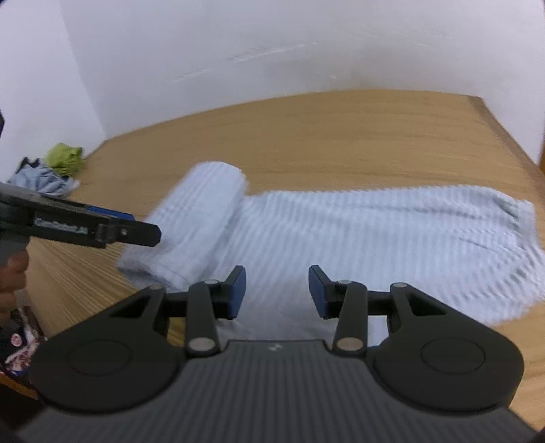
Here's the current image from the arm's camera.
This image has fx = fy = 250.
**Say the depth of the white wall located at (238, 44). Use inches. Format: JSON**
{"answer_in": 24.7}

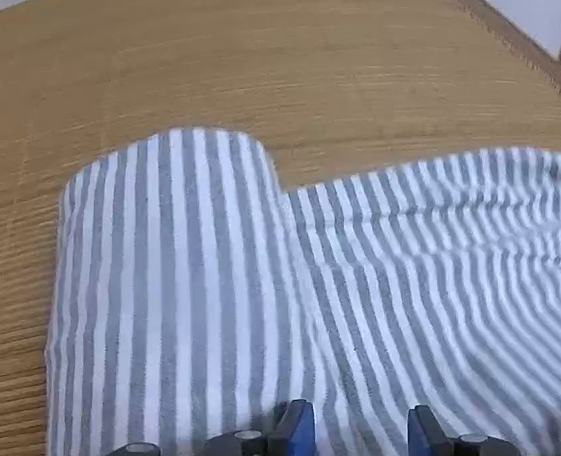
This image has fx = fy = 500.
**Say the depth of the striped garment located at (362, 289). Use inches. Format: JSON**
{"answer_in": 9.4}

